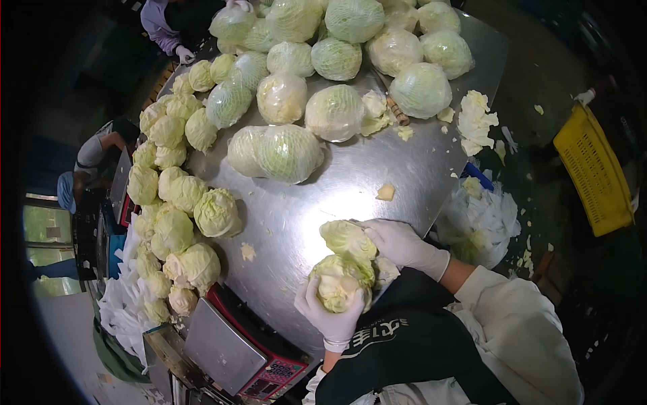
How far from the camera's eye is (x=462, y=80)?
16.82 inches

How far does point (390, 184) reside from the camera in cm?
42.3

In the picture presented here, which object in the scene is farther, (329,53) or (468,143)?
(468,143)

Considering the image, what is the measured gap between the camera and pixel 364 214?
1.441 ft

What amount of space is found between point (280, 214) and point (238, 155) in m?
0.166

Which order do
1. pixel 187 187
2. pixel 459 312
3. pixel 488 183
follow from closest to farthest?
pixel 459 312 → pixel 187 187 → pixel 488 183

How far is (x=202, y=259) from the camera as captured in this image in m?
0.396

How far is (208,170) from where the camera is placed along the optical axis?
0.500 meters

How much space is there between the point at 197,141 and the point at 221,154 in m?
0.087

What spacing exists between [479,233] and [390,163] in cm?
67.3

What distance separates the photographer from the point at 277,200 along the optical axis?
0.466 metres

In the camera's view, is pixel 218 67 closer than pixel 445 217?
Yes

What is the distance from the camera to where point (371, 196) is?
441 mm

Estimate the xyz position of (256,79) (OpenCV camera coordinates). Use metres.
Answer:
(-0.225, -0.333, 0.425)

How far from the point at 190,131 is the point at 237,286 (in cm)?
43.3

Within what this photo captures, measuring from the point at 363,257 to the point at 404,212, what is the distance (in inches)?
5.17

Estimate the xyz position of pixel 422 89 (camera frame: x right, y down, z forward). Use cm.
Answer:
(15.2, -22.7, 33.0)

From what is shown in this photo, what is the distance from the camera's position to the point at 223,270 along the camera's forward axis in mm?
474

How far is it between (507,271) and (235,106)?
1669 millimetres

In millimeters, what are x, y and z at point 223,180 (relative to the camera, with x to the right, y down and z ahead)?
(-324, -75, 493)

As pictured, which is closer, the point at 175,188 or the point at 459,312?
the point at 459,312

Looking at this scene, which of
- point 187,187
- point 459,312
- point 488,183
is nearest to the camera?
point 459,312

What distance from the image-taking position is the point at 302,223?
17.80 inches
